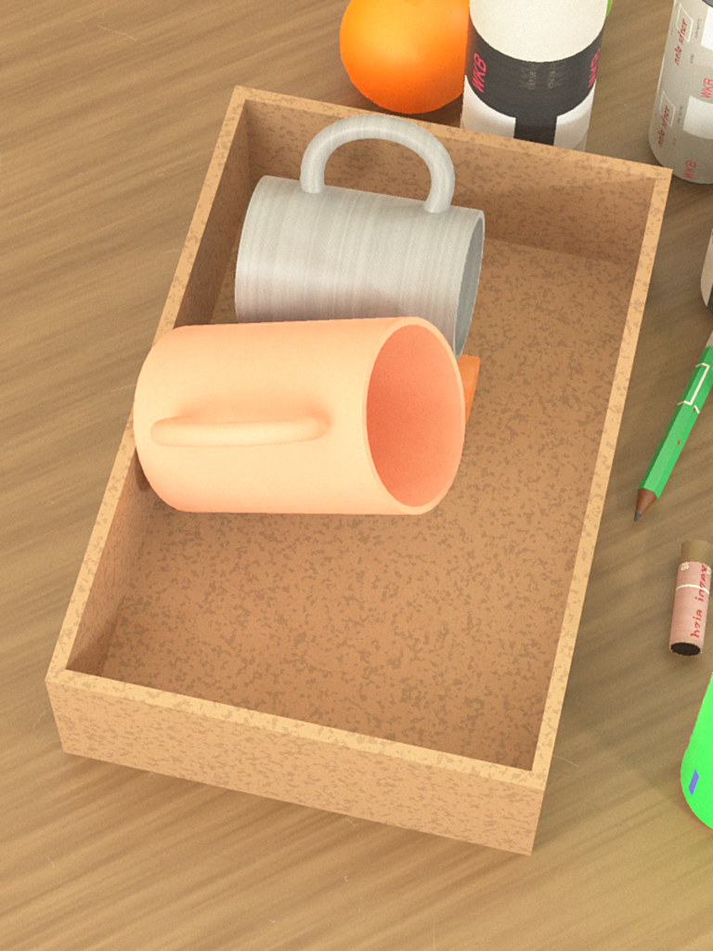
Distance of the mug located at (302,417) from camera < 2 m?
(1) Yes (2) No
1
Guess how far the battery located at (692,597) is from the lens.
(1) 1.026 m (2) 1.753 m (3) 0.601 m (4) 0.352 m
1
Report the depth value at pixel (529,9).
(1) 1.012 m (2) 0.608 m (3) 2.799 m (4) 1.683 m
1
